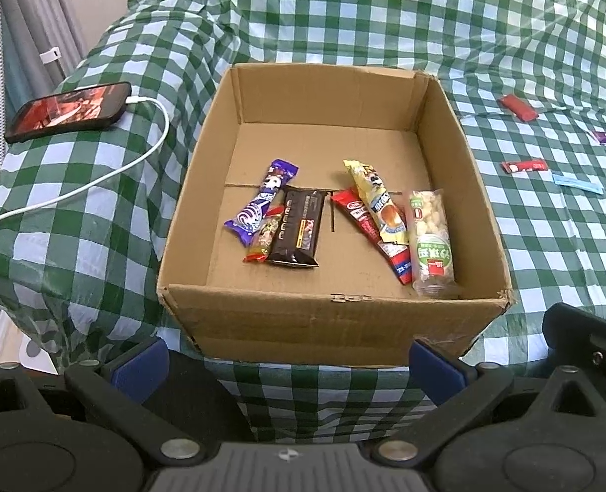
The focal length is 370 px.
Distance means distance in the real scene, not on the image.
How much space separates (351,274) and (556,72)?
71.1 cm

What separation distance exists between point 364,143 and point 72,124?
368 millimetres

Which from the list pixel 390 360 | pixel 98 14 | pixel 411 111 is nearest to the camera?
pixel 390 360

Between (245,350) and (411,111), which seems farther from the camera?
(411,111)

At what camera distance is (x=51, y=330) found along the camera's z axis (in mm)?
290

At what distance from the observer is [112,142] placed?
0.334 metres

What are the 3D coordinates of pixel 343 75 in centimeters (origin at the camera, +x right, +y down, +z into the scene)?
(5.4, -22.1, 44.4)

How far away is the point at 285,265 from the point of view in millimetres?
377

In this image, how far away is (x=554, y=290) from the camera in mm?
372

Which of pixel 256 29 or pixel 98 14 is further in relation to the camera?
pixel 98 14

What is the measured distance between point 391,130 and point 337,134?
0.081m

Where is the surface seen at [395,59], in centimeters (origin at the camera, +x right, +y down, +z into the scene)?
(18.0, -35.8, 63.3)

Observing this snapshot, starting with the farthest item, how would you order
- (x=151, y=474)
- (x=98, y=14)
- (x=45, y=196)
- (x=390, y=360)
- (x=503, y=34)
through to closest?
(x=98, y=14), (x=503, y=34), (x=390, y=360), (x=45, y=196), (x=151, y=474)

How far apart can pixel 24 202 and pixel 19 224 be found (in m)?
0.027

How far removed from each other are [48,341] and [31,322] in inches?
1.66

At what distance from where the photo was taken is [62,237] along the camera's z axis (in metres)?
0.265

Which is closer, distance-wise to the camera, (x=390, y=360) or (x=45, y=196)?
(x=45, y=196)

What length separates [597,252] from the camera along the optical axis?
0.405m

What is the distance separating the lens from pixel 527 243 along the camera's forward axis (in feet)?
1.376

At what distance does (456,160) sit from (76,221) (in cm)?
38.1

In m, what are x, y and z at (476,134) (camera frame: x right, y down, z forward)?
(0.288, -0.185, 0.545)

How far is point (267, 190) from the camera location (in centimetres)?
40.6

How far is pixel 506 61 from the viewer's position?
24.35 inches
